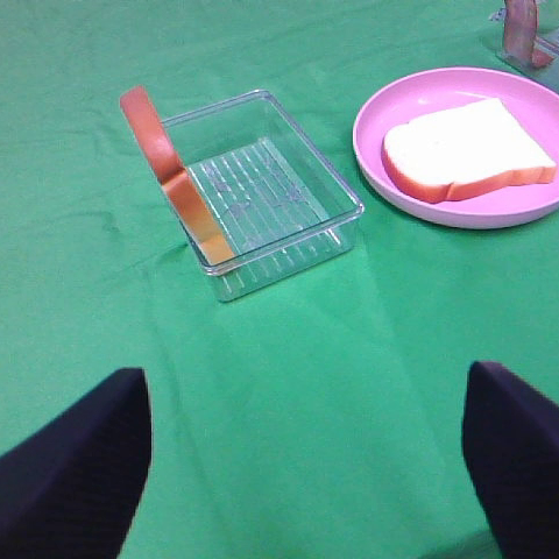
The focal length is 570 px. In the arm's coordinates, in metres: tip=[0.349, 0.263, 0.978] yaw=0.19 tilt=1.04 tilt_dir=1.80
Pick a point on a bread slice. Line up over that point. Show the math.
Bread slice: pixel (465, 151)
Where the gripper would land: below the picture
Error right in the picture: about 0.135 m
Error up in the picture: about 0.339 m
Picture right, in the arm's axes = (cos(yaw), sin(yaw)) = (cos(0.19), sin(0.19)) = (0.982, 0.189)
Picture up, in the arm's axes = (-sin(yaw), cos(yaw)) = (-0.189, 0.982)
Move = error right * picture right + error up * picture up = 0.135 * (0.982, 0.189) + 0.339 * (-0.189, 0.982) = (0.068, 0.358) m
Target = tip + move = (0.349, 0.263) + (0.068, 0.358) = (0.417, 0.621) m
Length of the move = sqrt(0.068^2 + 0.358^2) = 0.364 m
Lined up before the move (within 0.02 m)? 0.364 >= 0.02, so no
